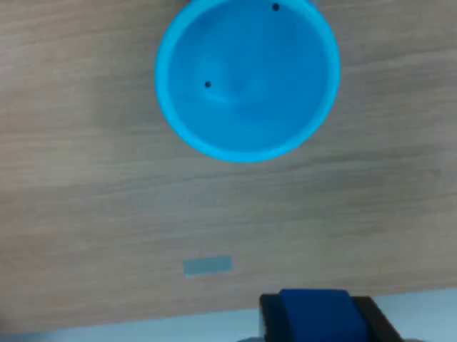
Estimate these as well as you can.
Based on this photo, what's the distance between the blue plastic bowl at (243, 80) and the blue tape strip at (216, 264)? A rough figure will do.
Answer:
around 7 in
